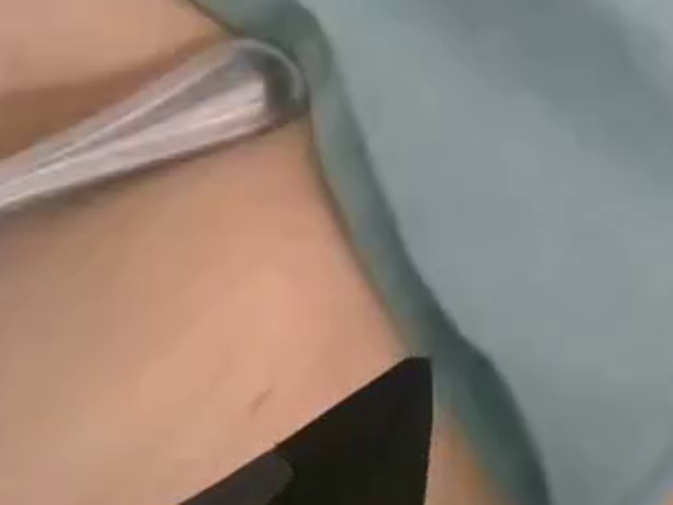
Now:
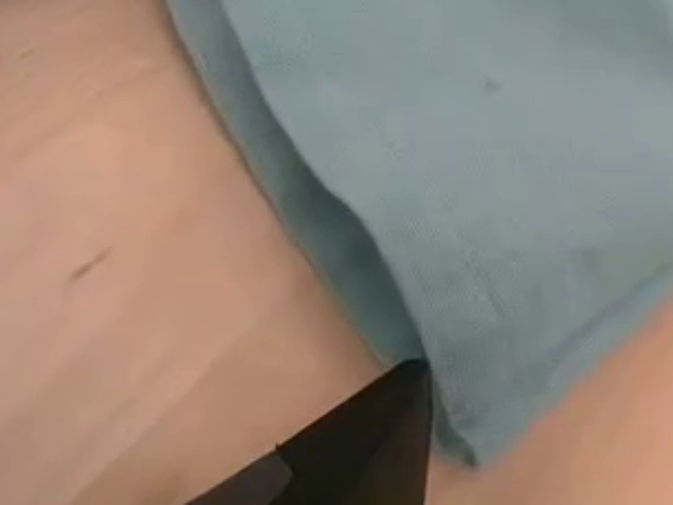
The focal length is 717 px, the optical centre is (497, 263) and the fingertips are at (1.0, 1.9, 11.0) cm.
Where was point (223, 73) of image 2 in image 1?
[367, 225]
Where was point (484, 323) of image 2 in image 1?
[589, 452]
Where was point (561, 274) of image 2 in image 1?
[650, 410]
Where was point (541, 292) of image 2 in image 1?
[635, 428]
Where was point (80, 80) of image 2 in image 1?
[255, 236]
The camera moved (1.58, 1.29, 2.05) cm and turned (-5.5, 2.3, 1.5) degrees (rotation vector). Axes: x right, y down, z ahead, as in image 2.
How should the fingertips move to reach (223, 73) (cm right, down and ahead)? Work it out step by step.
Match in image 1: (367, 225)
Lens distortion: small
Corrected for the turn = (367, 225) rotated by (5.5, -2.3, -1.5) degrees = (334, 159)
Parallax in x = 334 - 223 = 111 px
Pixels from centre = 334 - 497 = -163 px
Depth = (focal length × move right - pixels from centre × move ahead) / parallax = (717 × 1.58 - (-163) × 2.05) / 111 = (1132.86 - (-334.15)) / 111 = 1467.01 / 111 = 13.2 cm
Right of the camera = (x - centre x) × depth / focal length = (223 - 497) × 13.2 / 717 = -5.0 cm
Down from the camera = (y - centre y) × depth / focal length = (73 - 263) × 13.2 / 717 = -3.5 cm
Offset = (right, down, depth) - fingertips = (-5.0, -3.5, 13.2) - (1.0, 1.9, 11.0) = (-6.0, -5.4, 2.2) cm
Is that point where the fingertips would close? no
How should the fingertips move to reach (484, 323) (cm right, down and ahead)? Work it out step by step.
Match in image 1: (589, 452)
Lens distortion: small
Corrected for the turn = (589, 452) rotated by (5.5, -2.3, -1.5) degrees = (562, 377)
Parallax in x = 562 - 484 = 78 px
Pixels from centre = 562 - 497 = 65 px
Depth = (focal length × move right - pixels from centre × move ahead) / parallax = (717 × 1.58 - 65 × 2.05) / 78 = (1132.86 - 133.25) / 78 = 999.61 / 78 = 12.8 cm
Right of the camera = (x - centre x) × depth / focal length = (484 - 497) × 12.8 / 717 = -0.2 cm
Down from the camera = (y - centre y) × depth / focal length = (323 - 263) × 12.8 / 717 = 1.1 cm
Offset = (right, down, depth) - fingertips = (-0.2, 1.1, 12.8) - (1.0, 1.9, 11.0) = (-1.2, -0.8, 1.8) cm
Is that point where the fingertips would close? no
